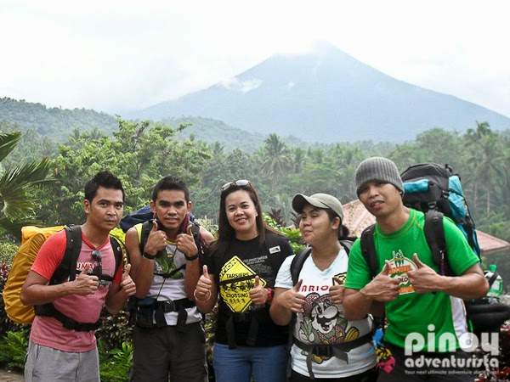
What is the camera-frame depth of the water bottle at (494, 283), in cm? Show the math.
Opposite edges: (492, 264), (496, 298)
True span parallel to the image plane ≈ 15.2 cm
Apparent span = √((496 - 492)² + (298 - 264)²) = 34 px
Focal length ≈ 570 px
Distance = focal length · true span / apparent span = 570 · 15.2 / 34 = 254.8 cm
